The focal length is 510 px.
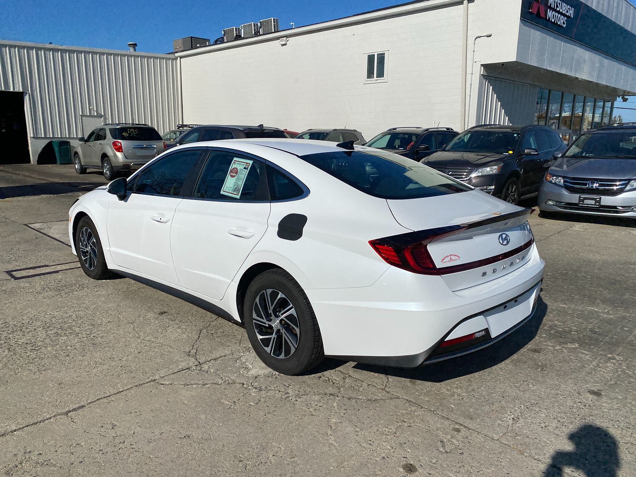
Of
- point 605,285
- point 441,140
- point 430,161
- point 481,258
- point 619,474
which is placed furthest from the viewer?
point 441,140

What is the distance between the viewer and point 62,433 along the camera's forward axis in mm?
2861

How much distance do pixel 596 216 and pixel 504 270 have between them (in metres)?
7.43

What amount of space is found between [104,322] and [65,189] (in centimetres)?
1049

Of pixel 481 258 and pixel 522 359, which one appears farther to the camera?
pixel 522 359

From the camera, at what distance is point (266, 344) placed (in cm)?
360

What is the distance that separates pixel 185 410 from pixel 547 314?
3.31 meters

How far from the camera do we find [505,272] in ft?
11.1

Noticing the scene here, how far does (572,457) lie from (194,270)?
2.83m

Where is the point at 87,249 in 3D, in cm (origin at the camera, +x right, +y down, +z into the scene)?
(-248, 11, 552)

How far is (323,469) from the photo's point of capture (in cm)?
260

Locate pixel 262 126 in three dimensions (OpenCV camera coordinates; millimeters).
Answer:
(-1391, -2816, 12859)

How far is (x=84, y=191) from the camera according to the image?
13.1m

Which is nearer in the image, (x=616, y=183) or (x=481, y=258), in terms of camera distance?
(x=481, y=258)

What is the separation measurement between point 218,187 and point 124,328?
1.47 m

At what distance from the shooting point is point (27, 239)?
7566mm

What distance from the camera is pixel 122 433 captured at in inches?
113

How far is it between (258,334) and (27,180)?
15.1 meters

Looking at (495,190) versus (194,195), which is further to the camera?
(495,190)

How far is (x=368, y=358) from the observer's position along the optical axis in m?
3.09

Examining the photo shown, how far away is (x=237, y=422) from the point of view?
2988 mm

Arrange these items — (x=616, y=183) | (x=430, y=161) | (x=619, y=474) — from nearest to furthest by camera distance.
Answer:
(x=619, y=474), (x=616, y=183), (x=430, y=161)

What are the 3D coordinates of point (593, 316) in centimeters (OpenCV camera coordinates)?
(249, 70, 462)
